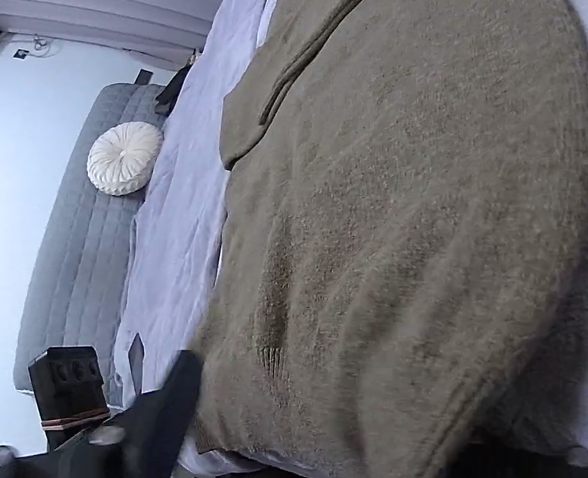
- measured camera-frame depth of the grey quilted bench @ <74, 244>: 1496 mm
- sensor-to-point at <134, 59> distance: 2313 mm
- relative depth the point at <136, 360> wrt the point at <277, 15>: 407 mm
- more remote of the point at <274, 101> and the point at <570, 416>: the point at <274, 101>
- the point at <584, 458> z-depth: 64 mm
